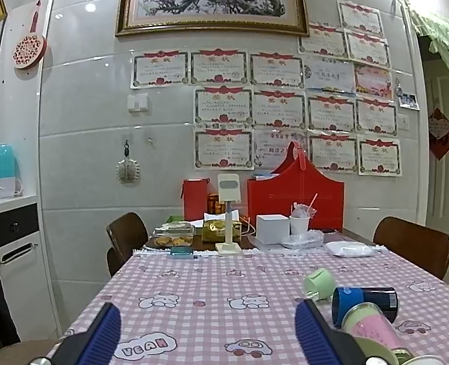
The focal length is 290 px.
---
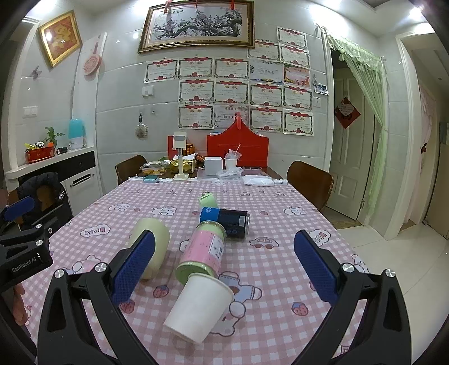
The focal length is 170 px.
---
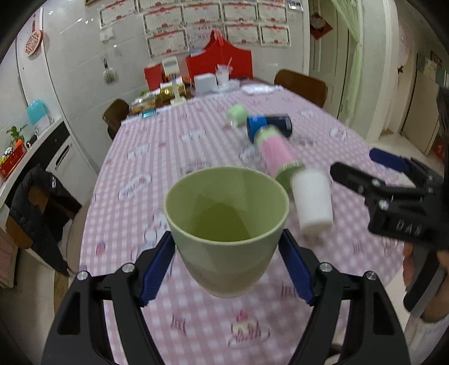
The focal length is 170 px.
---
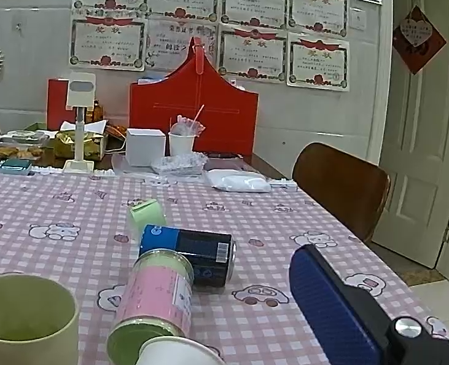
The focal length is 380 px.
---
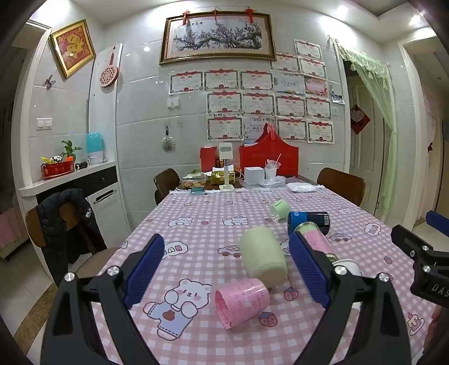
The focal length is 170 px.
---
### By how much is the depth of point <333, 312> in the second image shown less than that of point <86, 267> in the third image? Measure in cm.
19

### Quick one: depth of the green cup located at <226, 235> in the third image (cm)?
15

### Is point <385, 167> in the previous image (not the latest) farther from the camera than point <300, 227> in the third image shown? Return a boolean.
true

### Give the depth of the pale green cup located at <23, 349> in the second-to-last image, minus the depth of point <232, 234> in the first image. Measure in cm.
-79

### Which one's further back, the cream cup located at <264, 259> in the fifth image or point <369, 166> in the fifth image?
point <369, 166> in the fifth image

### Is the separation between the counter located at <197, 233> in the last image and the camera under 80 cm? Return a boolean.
true

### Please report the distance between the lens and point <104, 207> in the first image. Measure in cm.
137

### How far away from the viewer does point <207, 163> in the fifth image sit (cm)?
119

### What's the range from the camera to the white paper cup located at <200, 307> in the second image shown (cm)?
17

